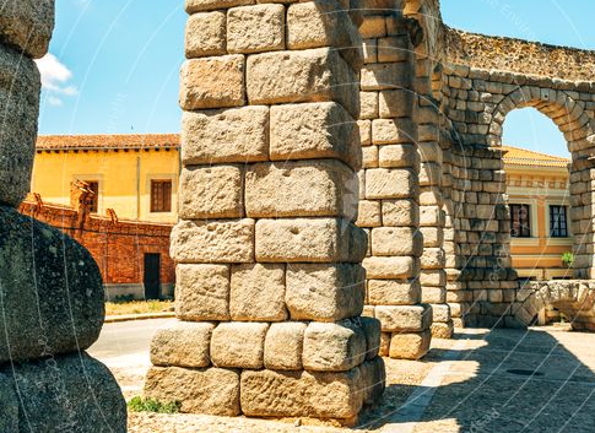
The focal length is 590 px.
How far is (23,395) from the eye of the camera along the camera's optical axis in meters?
1.63

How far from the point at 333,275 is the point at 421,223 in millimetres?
7424

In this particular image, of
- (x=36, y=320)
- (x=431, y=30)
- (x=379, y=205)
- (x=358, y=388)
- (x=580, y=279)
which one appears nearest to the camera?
(x=36, y=320)

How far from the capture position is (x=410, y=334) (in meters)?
8.41

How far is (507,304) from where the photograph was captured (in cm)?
1509

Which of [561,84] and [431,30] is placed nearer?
[431,30]

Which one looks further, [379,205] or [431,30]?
[431,30]

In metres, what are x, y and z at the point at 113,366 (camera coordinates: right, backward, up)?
(-2.48, -8.17, -2.04)

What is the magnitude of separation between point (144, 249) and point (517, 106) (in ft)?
53.9

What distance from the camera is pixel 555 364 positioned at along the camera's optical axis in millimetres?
8373

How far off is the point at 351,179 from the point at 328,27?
1.30m

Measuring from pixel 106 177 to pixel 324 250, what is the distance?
93.9ft

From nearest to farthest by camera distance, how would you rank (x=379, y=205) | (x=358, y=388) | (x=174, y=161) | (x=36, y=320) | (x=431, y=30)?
(x=36, y=320)
(x=358, y=388)
(x=379, y=205)
(x=431, y=30)
(x=174, y=161)

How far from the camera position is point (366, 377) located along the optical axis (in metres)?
5.05

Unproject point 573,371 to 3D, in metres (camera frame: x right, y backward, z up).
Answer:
(3.88, -7.85, -2.17)

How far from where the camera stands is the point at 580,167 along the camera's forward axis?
17.3 metres

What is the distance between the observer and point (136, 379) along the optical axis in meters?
6.86

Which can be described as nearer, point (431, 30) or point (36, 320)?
point (36, 320)

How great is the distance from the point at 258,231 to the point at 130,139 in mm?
28228

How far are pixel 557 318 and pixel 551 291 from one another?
8725 millimetres

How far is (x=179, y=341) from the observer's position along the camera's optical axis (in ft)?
16.9

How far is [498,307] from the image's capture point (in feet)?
49.5

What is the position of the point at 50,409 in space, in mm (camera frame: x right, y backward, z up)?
(-687, -1700, -541)
